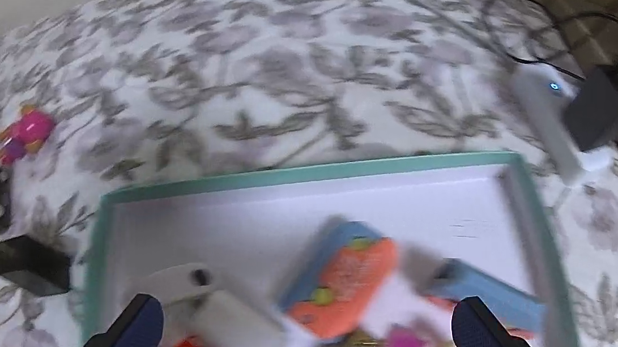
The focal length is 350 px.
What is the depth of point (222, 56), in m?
0.311
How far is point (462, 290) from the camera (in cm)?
16.1
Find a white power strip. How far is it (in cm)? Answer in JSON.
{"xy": [541, 88], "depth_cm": 24.3}
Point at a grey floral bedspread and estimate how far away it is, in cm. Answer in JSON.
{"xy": [284, 68], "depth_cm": 29.7}
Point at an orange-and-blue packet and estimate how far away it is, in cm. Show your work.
Position in the image: (353, 260)
Edge pixels: (311, 260), (370, 299)
Size in pixels = √((370 − 311)² + (299 − 260)²) = 71 px
Actual size ≈ 4.0 cm
Depth = focal length × actual size / size in pixels = 350 × 4.0 / 71 = 19.7 cm
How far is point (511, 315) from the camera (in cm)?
15.3
